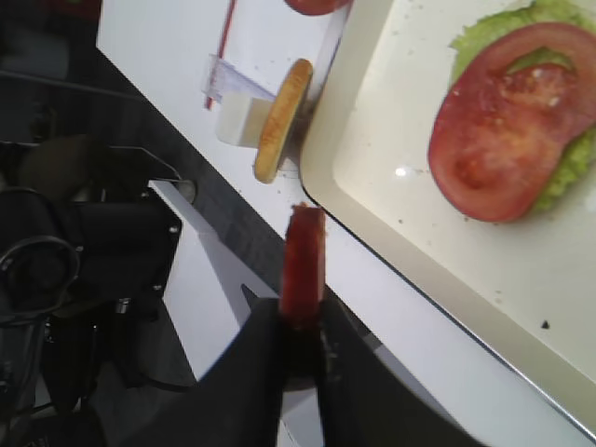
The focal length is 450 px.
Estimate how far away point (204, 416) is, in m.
0.07
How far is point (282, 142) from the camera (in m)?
0.28
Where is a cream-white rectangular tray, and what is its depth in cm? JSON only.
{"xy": [507, 278], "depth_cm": 23.4}
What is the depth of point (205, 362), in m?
0.49
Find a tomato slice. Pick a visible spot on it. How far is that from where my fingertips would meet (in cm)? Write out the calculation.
Where the fingertips would meet: pixel (300, 335), depth ≈ 11.9 cm
Tomato slice: pixel (506, 126), depth ≈ 20.5 cm
Forward = object depth − fingertip depth = 20.5 − 11.9 = 8.6 cm
Right of the fingertips ≈ 9.2 cm
Down from the fingertips ≈ -7.0 cm
Distance = √(forward² + right² + down²) = √(8.6² + 9.2² + (-7.0)²) = 14.4 cm
